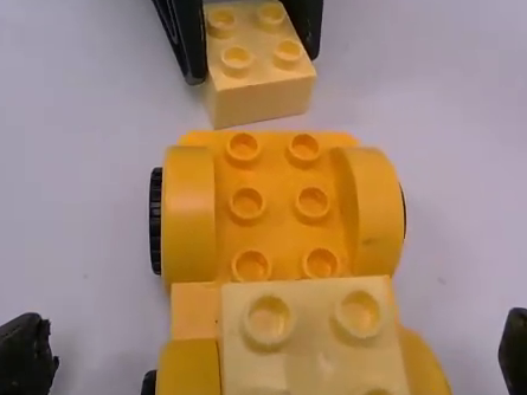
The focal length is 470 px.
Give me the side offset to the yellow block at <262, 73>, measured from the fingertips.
Probably 0.4 cm to the left.
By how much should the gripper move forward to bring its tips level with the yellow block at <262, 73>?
6.7 cm.
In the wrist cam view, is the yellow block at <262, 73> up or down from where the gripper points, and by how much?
Moving 3.8 cm up aligns it.
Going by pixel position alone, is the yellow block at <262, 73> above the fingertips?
Yes.
